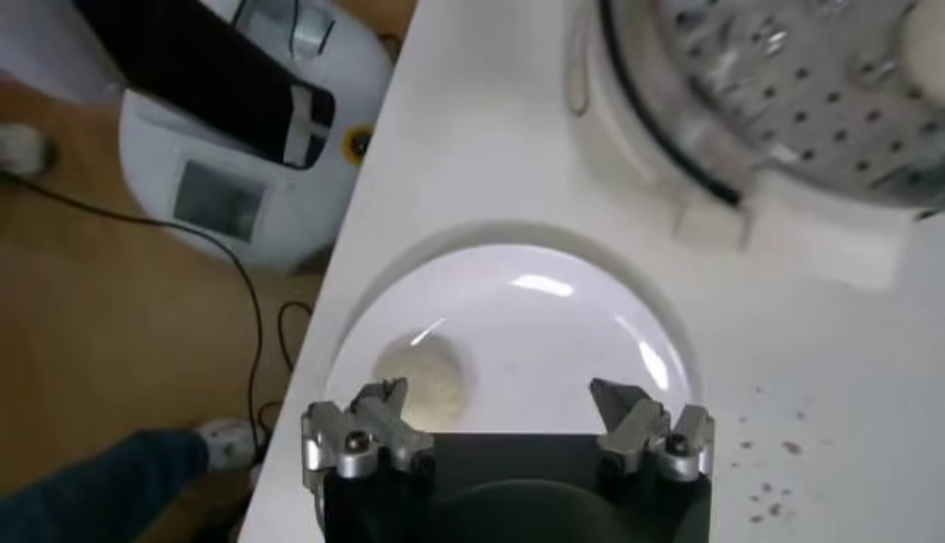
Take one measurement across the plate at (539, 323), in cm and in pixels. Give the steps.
Actual size ≈ 27.4 cm
Edges: (347, 335), (670, 342)
Size in the image = √((670 − 347)² + (342 − 335)²) = 323 px
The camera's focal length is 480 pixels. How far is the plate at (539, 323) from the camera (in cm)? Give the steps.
Distance from the camera = focal length × actual size ÷ size in the image = 480 × 27.4 ÷ 323 = 40.7 cm
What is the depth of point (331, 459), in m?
0.146
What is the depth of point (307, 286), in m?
1.193
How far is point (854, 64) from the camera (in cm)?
30.5
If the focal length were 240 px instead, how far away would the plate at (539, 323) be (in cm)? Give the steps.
Distance from the camera = focal length × actual size ÷ size in the image = 240 × 27.4 ÷ 323 = 20.4 cm
